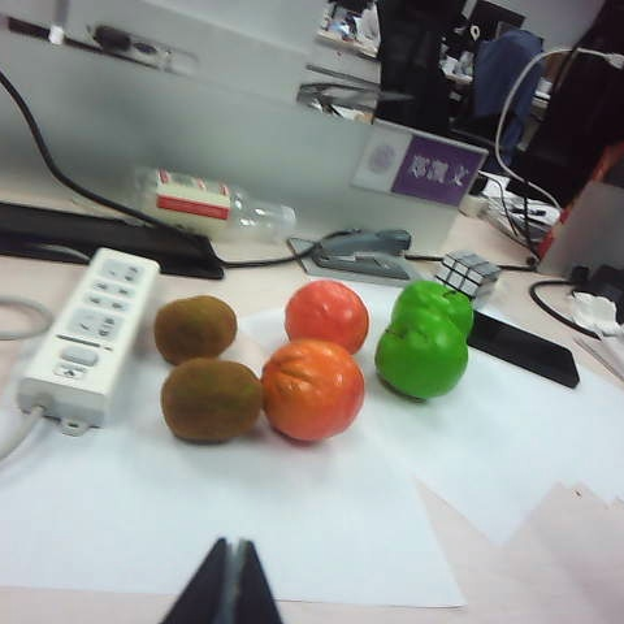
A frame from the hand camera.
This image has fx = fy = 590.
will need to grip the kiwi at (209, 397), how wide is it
Looks like 6.7 cm.

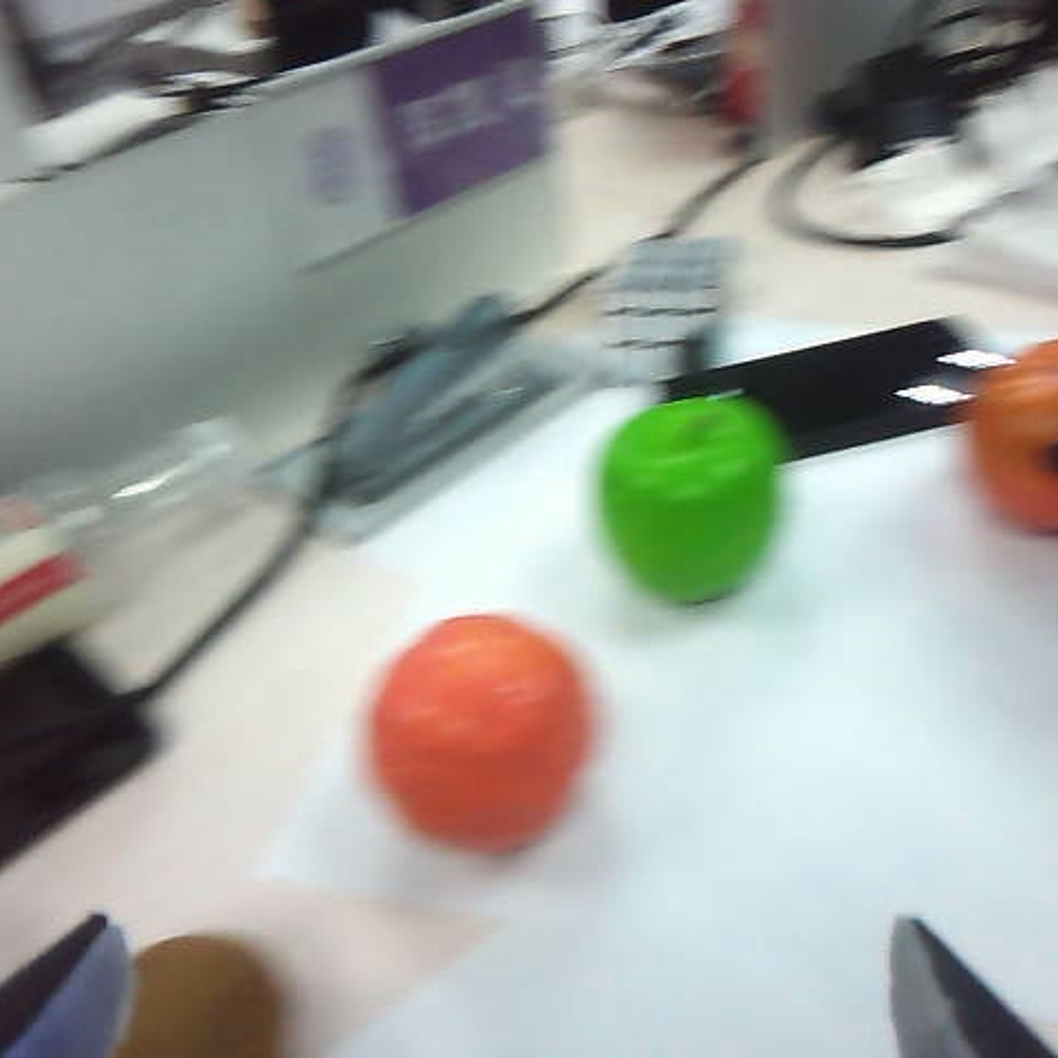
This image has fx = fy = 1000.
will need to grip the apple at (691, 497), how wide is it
Looks like 6.7 cm.

